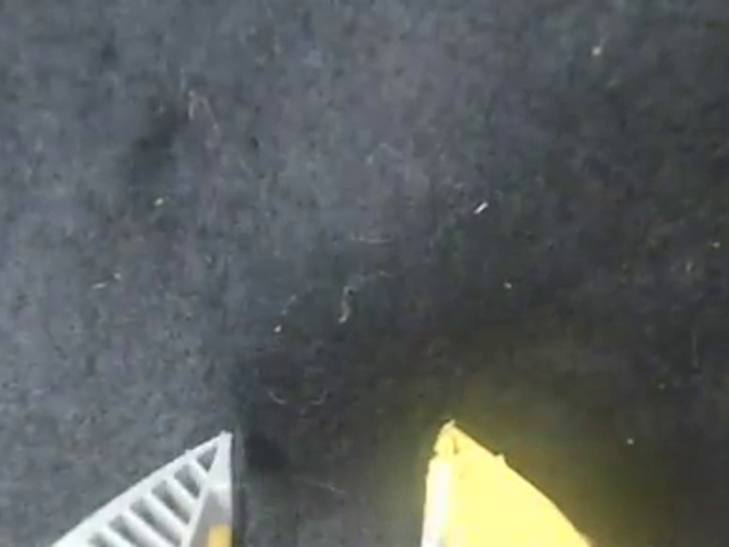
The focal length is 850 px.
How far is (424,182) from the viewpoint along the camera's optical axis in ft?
0.375

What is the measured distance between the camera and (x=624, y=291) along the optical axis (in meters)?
0.119

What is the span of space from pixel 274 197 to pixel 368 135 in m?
0.015

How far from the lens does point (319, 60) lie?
0.361 ft

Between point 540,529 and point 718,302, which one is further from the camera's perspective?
point 718,302

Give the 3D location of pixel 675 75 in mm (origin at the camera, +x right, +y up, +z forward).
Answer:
(39, 25, 112)

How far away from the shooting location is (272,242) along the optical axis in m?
0.116

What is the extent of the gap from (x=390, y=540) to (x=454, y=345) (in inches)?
1.28

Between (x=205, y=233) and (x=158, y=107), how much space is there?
0.017 meters

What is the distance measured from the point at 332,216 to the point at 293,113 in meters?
0.014

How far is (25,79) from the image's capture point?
0.358 feet

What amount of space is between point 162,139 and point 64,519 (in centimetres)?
5.9

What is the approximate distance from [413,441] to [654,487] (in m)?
0.037

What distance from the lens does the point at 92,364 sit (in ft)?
0.390

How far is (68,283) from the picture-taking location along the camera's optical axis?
11.6 cm

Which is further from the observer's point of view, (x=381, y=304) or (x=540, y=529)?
(x=381, y=304)

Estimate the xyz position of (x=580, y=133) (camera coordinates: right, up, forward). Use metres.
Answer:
(0.028, 0.018, 0.113)

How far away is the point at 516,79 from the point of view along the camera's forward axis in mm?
111

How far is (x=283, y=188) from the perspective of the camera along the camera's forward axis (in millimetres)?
114

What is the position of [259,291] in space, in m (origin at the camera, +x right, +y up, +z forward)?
(-0.015, -0.002, 0.117)
